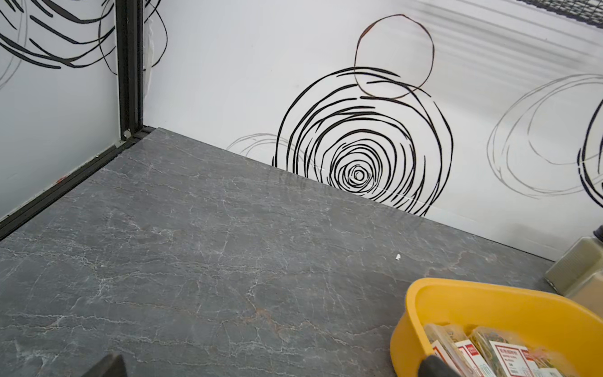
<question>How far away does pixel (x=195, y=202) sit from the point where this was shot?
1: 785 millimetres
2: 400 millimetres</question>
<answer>2: 400 millimetres</answer>
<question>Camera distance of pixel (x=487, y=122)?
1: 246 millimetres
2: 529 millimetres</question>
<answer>2: 529 millimetres</answer>
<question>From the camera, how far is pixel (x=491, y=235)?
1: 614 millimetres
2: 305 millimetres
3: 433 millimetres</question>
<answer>1: 614 millimetres</answer>
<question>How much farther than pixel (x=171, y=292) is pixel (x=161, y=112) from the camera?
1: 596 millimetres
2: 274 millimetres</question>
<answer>2: 274 millimetres</answer>
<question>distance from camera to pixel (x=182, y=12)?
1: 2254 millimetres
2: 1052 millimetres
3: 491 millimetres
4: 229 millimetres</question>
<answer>3: 491 millimetres</answer>
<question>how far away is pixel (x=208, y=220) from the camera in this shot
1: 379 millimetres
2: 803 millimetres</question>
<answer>1: 379 millimetres</answer>
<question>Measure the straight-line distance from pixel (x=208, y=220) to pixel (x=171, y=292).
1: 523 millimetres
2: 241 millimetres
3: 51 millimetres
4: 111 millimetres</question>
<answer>4: 111 millimetres</answer>
